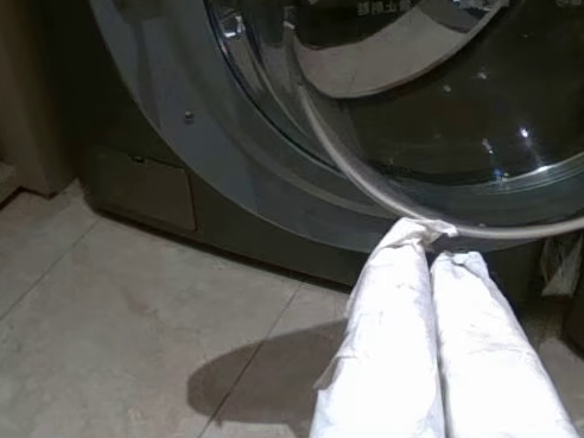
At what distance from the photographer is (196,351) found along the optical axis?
1043 mm

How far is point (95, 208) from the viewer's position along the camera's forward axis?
1.268m

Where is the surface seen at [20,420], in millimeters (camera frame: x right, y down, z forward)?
(-336, 251, 972)

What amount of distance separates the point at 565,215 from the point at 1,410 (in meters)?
0.748

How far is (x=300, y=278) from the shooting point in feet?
3.737

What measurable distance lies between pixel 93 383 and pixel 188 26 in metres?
0.608

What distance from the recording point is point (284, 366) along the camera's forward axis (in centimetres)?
101.8

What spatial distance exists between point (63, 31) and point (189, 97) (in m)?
0.513

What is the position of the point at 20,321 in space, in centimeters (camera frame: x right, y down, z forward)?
(-37.2, 14.2, 109.6)

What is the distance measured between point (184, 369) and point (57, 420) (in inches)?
6.59

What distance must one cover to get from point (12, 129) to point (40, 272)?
0.696 ft

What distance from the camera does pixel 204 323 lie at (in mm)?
1083

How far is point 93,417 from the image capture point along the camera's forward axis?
0.973m

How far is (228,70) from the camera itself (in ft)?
1.856

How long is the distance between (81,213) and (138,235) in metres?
0.109

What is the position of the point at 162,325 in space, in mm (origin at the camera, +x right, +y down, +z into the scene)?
(-178, 148, 1083)

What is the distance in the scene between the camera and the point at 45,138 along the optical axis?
3.935 feet

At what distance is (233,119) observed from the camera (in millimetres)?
593
